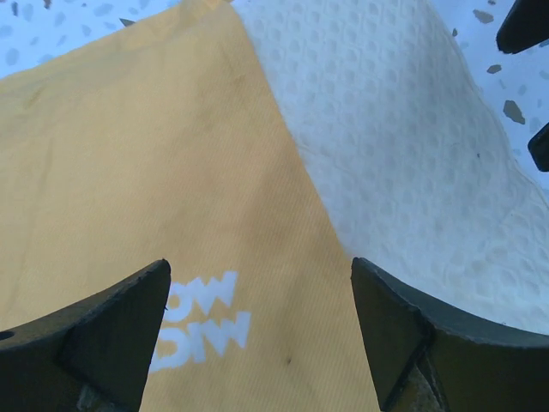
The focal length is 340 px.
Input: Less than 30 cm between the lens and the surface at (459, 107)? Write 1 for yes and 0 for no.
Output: 1
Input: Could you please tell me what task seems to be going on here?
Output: Handling or folding cloths
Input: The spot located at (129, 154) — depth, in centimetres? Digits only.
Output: 23
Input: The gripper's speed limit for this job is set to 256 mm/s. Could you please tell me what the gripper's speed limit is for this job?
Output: The gripper's speed limit for this job is 256 mm/s.
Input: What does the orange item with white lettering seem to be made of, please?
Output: Fabric or a cloth-like material
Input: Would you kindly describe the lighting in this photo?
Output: Dim, with a bluish tint
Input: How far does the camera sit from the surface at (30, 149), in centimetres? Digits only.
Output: 24
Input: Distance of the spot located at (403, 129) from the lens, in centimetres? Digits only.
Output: 22
